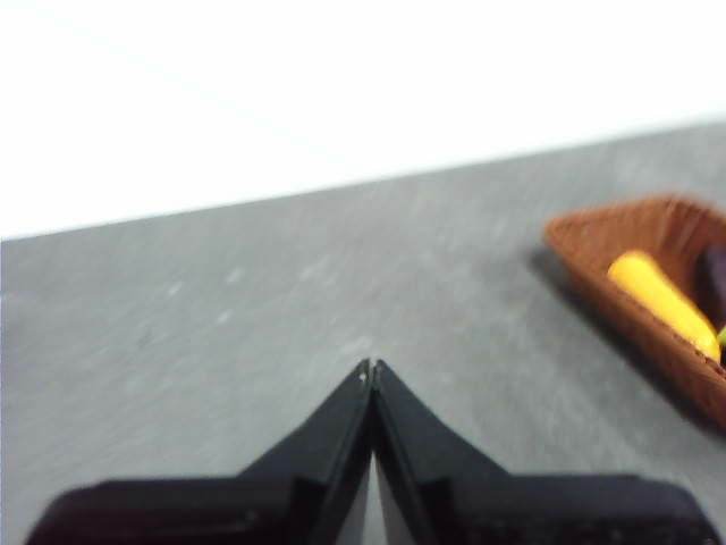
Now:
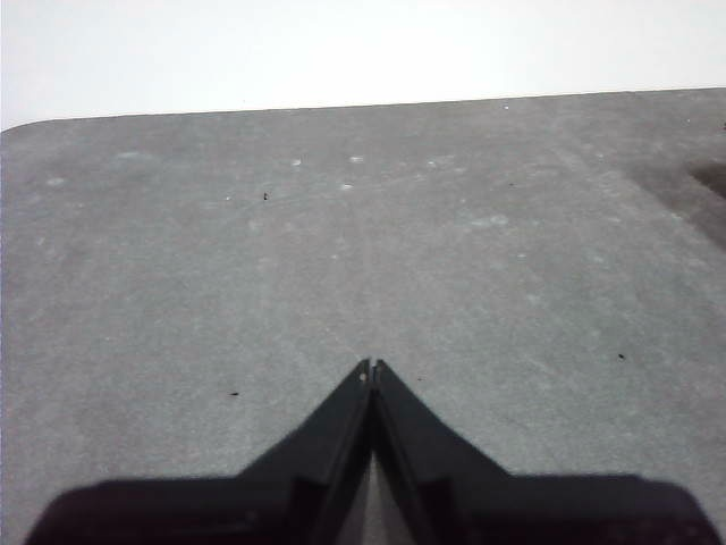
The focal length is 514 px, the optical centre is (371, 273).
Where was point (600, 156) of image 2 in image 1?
[450, 250]
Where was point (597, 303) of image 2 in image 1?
hidden
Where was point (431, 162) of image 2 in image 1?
[303, 274]
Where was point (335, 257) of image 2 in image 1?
[213, 409]
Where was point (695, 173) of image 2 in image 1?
[528, 262]
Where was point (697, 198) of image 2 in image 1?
[526, 292]
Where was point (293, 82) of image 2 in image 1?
[164, 191]
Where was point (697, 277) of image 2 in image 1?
[520, 387]
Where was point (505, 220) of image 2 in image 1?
[368, 341]
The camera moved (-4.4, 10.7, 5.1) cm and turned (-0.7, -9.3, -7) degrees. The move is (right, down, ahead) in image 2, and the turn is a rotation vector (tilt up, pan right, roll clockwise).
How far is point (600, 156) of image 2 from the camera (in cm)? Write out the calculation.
In image 1: (450, 250)
Lens distortion: small
Without the rotation = (450, 250) rotated by (0.7, 9.3, 7) degrees = (541, 258)
Shift in y = 258 - 156 = 102 px
Pixels from centre = 258 - 273 = -15 px
Depth = (focal length * move down - pixels from centre * move ahead) / shift = (514 * 10.7 - (-15) * 5.1) / 102 = (5499.8 - (-76.5)) / 102 = 5576.3 / 102 = 54.7 cm
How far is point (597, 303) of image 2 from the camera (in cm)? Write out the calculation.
In image 1: hidden, so can't triangulate
Estimated depth ≈ 33.7 cm
